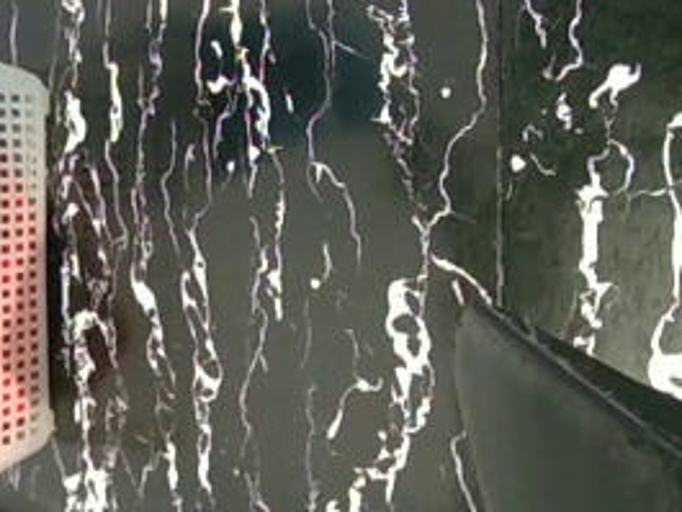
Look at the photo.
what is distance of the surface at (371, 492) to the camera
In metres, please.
Around 0.513 metres

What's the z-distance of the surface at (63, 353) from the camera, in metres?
Around 0.718 metres

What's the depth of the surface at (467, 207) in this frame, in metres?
Around 0.457 metres

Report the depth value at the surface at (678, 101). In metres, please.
Around 0.387 metres

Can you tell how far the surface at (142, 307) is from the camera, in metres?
Around 0.642 metres

